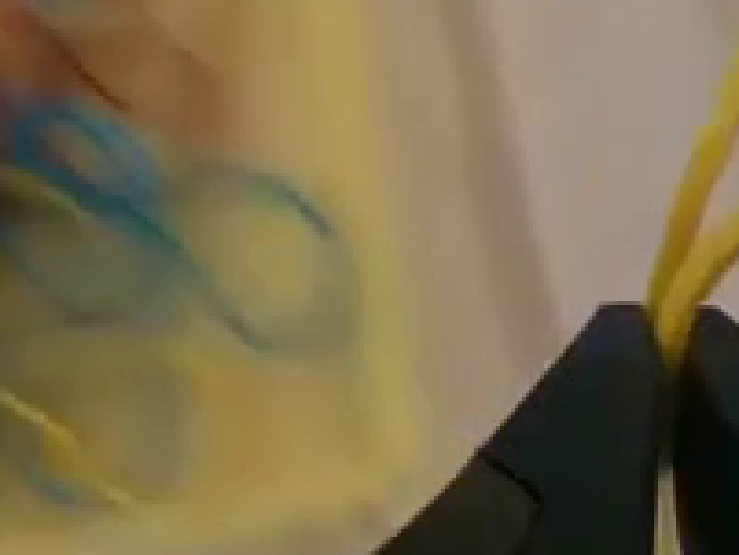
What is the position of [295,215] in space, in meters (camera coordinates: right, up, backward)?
(-0.015, 0.014, -0.269)

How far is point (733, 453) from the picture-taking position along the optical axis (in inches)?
3.09

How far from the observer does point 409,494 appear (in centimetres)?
24.9

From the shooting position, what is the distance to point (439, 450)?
0.251m

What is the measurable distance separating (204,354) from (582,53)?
0.353ft

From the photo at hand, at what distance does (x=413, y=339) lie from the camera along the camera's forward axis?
258mm

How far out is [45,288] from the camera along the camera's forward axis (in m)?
0.269

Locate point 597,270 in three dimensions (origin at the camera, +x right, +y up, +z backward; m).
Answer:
(0.050, 0.002, -0.256)

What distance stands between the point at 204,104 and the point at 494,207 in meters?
0.072

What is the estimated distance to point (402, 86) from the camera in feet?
0.903

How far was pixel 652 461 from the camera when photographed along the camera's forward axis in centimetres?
7.6

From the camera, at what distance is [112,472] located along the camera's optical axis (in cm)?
25.8

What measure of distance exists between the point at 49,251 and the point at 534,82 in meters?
0.113

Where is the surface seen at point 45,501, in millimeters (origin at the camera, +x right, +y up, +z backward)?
(-64, -44, -258)

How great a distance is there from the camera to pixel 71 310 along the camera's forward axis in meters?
0.268
